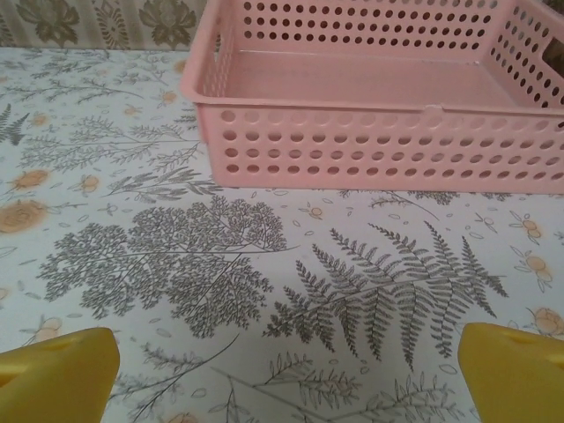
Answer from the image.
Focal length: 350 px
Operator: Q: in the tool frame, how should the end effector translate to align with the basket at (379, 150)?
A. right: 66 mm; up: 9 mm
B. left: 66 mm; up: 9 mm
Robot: A
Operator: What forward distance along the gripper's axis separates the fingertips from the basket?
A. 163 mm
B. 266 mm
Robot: A
